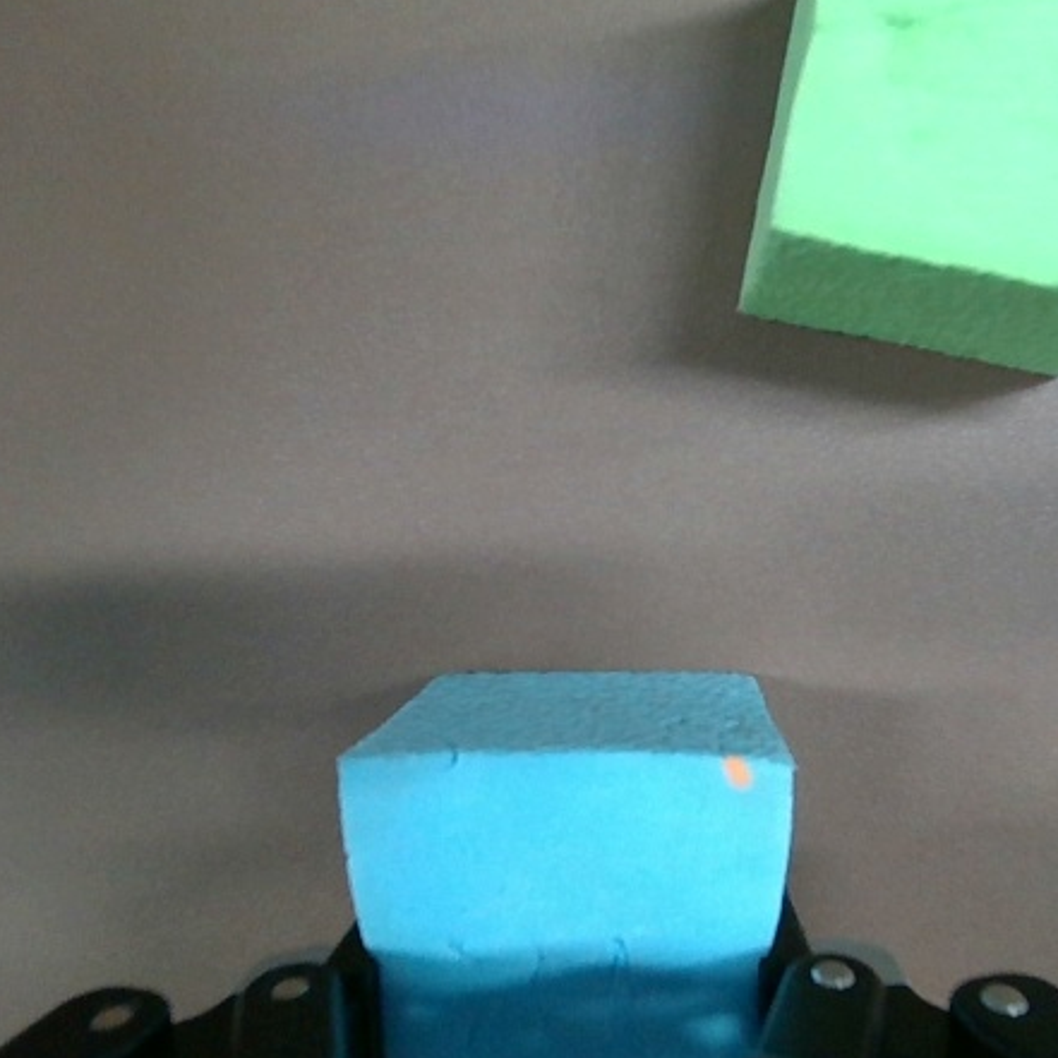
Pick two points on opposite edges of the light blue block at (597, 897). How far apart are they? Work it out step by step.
Actual size ≈ 5.4 cm
Opposite edges: (353, 897), (780, 897)
Size in the image = 780 - 353 = 427 px
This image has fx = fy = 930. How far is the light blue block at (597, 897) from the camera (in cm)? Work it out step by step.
Distance from the camera = focal length * actual size / size in the image = 930 * 5.4 / 427 = 11.8 cm
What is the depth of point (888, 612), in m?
0.172
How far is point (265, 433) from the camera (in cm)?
17.4
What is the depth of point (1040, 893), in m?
0.176
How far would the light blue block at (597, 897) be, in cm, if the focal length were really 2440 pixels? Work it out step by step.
Distance from the camera = focal length * actual size / size in the image = 2440 * 5.4 / 427 = 30.9 cm
